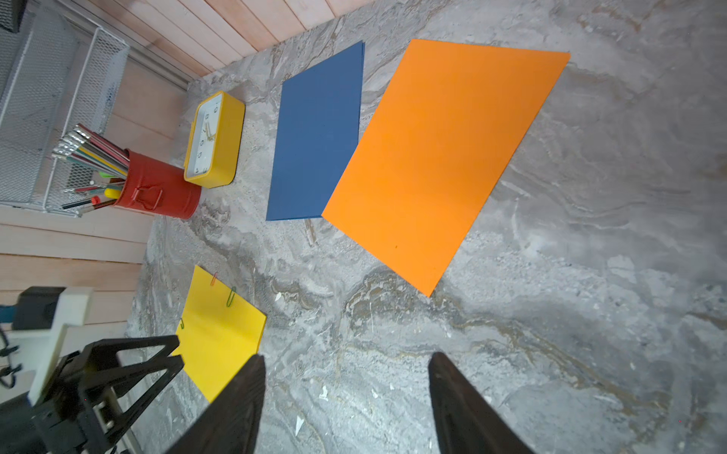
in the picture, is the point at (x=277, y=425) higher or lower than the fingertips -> lower
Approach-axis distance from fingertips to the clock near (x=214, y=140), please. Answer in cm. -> 36.9 centimetres
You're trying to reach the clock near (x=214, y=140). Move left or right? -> left
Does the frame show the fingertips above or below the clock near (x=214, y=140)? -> below
